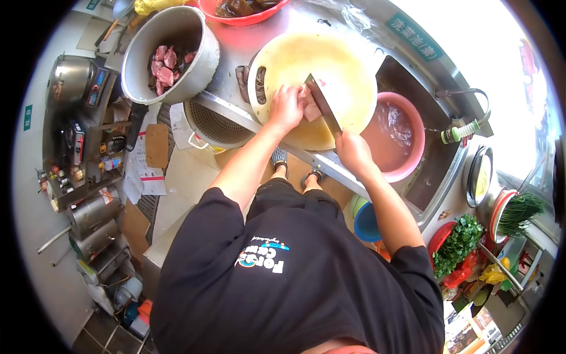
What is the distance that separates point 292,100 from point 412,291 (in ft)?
1.460

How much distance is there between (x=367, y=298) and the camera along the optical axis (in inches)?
6.88

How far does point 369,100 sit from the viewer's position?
18.17 inches

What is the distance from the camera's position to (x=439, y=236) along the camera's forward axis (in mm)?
596

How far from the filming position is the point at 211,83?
46.0 cm

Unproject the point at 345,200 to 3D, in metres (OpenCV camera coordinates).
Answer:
(0.430, 0.139, 1.337)

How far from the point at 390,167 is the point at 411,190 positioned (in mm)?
196

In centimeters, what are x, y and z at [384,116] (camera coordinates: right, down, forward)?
(37.9, -25.9, 62.1)

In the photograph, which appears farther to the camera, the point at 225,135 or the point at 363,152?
the point at 225,135

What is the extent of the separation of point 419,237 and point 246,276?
336mm

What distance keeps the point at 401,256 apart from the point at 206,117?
73.7cm

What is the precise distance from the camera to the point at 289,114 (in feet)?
1.287

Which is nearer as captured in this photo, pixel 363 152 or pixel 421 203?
pixel 363 152

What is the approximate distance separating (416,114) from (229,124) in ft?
2.527

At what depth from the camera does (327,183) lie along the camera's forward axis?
1.262 metres

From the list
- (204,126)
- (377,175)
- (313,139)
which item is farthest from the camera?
(204,126)

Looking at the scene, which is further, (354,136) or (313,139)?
(313,139)

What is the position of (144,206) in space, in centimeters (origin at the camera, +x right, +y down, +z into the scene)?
(-141.1, 24.4, 135.5)

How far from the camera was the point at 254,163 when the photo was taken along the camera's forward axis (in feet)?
1.175

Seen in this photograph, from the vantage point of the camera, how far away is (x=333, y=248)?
0.265 m

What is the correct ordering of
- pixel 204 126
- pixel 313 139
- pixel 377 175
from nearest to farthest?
pixel 377 175 < pixel 313 139 < pixel 204 126

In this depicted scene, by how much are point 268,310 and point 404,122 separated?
2.563 feet

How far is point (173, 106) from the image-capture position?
1.127m
